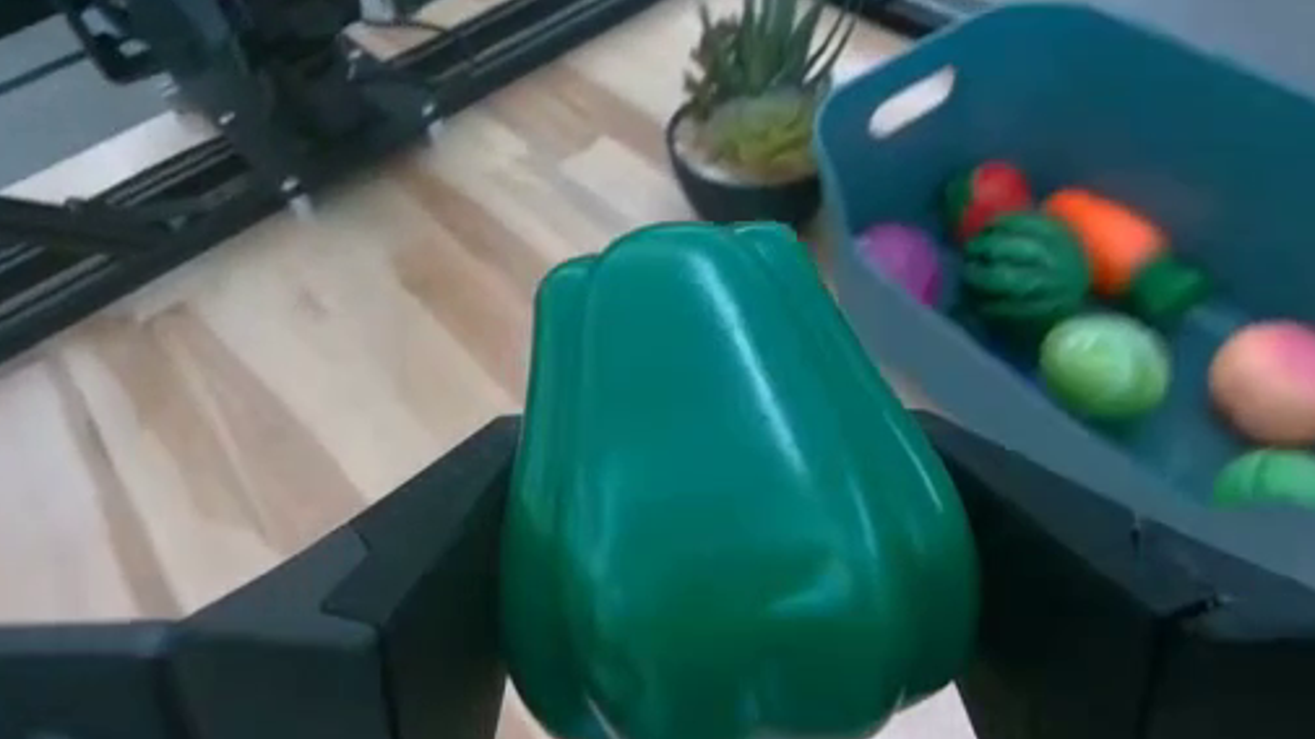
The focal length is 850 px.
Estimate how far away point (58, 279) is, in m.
0.510
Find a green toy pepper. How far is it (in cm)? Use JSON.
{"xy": [743, 558], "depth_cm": 6.8}
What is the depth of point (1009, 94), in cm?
44.4
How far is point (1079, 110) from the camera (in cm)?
43.1
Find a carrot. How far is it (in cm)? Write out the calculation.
Location: (1118, 238)
Edges: (1059, 191), (1138, 270)
Size in pixels = sqrt((1138 - 1059)^2 + (270 - 191)^2) = 112 px
Real size: about 6.0 cm
Depth = focal length * real size / size in pixels = 850 * 6.0 / 112 = 45.5 cm
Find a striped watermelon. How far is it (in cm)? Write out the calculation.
Location: (1027, 277)
Edges: (1025, 212), (1025, 331)
Size in pixels = 331 - 212 = 119 px
Real size: about 5.8 cm
Depth = focal length * real size / size in pixels = 850 * 5.8 / 119 = 41.4 cm
